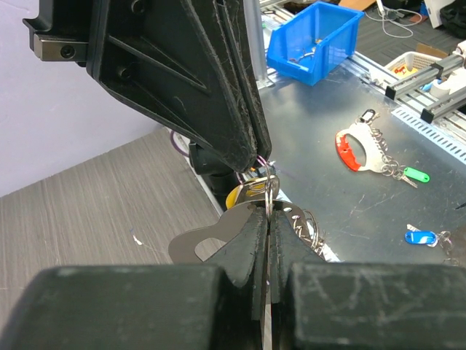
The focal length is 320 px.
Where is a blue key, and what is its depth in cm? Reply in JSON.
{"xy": [416, 237], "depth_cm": 52.4}
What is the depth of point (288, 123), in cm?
75.0
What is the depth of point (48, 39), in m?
0.13
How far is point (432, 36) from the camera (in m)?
2.47
